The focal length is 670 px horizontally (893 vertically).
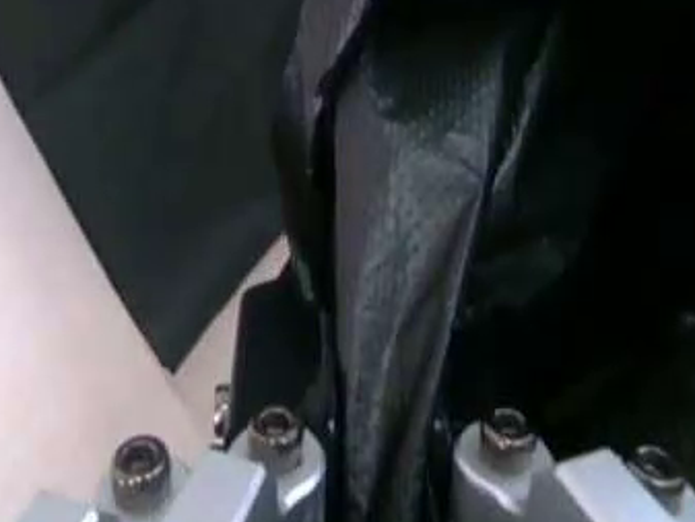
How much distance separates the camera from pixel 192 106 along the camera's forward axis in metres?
0.292

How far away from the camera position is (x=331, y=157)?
11.5cm

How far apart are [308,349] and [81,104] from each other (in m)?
0.184

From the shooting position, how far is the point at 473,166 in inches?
4.03

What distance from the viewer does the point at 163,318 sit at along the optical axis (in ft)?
1.013

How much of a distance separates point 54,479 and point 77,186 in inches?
5.30

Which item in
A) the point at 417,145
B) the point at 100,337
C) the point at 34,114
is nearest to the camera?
the point at 417,145

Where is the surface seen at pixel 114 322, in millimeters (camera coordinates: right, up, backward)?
(-120, -24, -337)

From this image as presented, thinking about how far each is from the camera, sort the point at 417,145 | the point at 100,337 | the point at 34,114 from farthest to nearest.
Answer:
1. the point at 100,337
2. the point at 34,114
3. the point at 417,145

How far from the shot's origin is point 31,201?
286 millimetres

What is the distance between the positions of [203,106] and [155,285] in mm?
65

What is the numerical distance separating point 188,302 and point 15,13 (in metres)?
0.123

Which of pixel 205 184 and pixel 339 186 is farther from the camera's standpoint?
pixel 205 184

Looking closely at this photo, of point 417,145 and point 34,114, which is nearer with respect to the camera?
point 417,145

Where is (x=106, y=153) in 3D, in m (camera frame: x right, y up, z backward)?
(-0.100, 0.034, -0.272)

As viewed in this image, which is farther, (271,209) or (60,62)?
(271,209)

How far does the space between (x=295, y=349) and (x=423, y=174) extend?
0.108 ft

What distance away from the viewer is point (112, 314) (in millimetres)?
334

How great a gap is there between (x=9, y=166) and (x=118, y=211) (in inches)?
1.90

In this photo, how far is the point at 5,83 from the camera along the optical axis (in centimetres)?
24.2

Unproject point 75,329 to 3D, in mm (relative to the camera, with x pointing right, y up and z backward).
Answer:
(-134, -25, -319)

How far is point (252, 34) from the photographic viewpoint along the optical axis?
0.993 ft

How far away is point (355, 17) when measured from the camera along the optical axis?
0.104 meters
